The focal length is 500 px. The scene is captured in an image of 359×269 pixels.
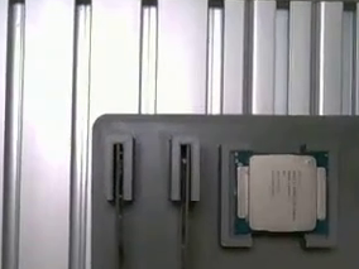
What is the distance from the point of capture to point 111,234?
0.923ft

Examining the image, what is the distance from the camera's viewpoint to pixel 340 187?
0.292 metres

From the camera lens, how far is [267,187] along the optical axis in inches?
10.87

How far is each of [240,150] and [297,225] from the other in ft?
0.169

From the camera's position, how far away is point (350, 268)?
0.287 m

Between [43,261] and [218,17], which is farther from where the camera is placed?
[218,17]

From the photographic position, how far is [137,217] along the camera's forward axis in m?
0.283

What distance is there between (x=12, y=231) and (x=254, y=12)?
0.643 feet

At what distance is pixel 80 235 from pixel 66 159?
0.150 ft

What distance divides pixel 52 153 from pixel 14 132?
1.04 inches

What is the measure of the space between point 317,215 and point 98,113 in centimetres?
13.9

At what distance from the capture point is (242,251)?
284 mm

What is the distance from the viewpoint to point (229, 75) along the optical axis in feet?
0.998

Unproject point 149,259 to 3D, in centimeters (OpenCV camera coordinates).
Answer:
(-1.7, 7.2, 28.0)

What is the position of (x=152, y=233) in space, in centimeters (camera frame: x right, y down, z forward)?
(-1.6, 5.7, 28.2)

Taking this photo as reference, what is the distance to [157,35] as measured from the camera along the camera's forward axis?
0.997ft

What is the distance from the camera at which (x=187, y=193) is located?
0.262 metres

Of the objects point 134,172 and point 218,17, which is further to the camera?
point 218,17

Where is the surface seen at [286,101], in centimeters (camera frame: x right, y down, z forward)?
(6.3, -1.9, 30.5)

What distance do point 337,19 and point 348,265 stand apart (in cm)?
14.6
